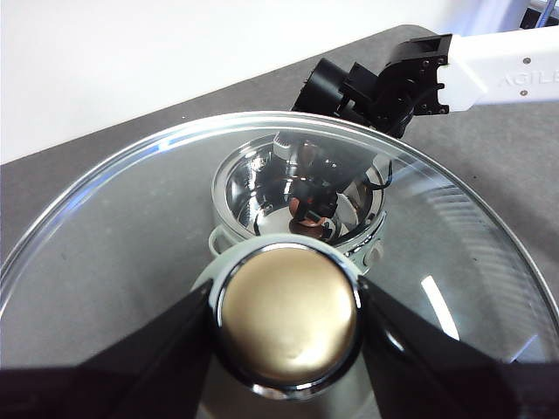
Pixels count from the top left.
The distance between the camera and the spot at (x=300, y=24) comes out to 94 cm.
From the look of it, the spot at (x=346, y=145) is 23 cm from the camera.
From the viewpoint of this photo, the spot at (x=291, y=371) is 10 cm away.
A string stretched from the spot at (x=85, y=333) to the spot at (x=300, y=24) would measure 78 cm.
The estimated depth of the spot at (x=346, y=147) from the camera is 23 cm.
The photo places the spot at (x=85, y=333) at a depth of 53 cm.
